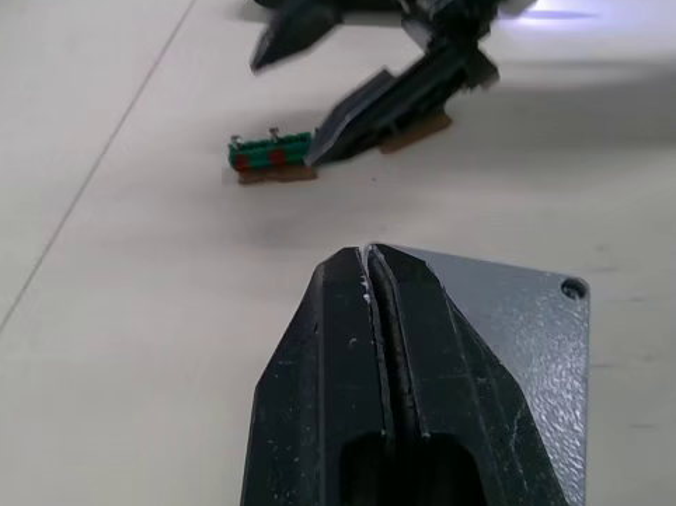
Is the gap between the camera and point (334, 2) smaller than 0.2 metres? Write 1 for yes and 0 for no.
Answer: 0
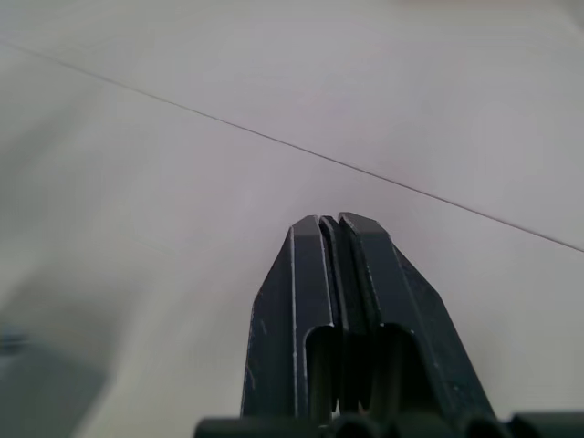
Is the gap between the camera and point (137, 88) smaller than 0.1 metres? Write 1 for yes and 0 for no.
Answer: 0
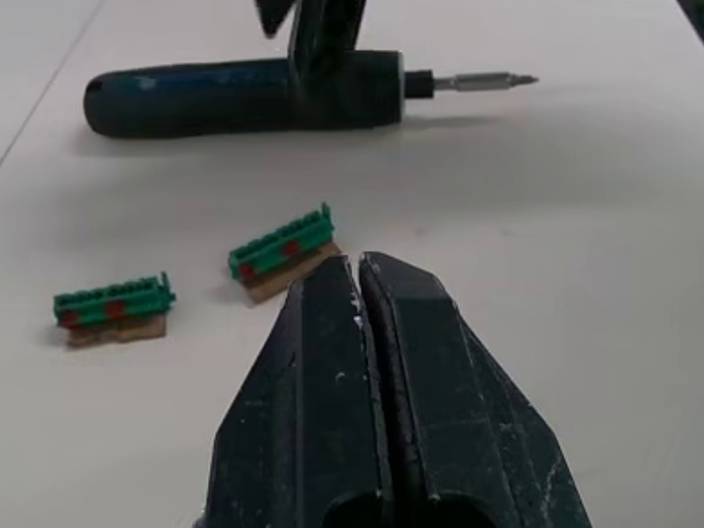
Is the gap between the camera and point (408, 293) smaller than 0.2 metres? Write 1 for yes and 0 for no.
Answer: 1
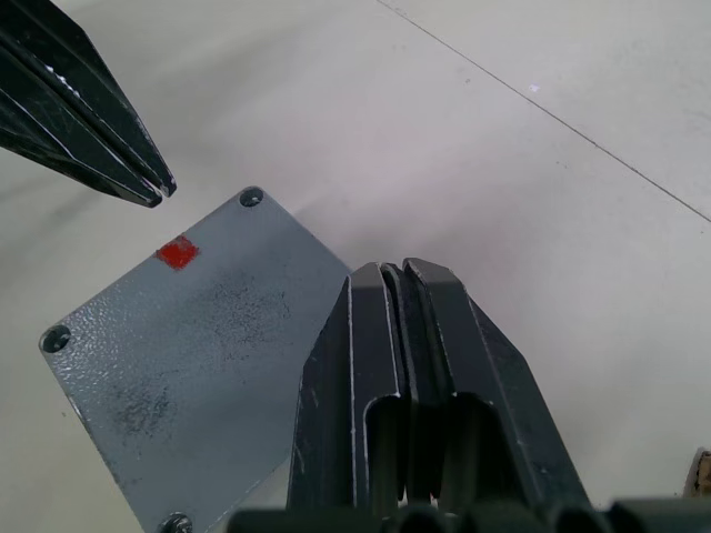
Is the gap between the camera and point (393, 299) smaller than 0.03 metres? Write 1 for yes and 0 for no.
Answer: 0
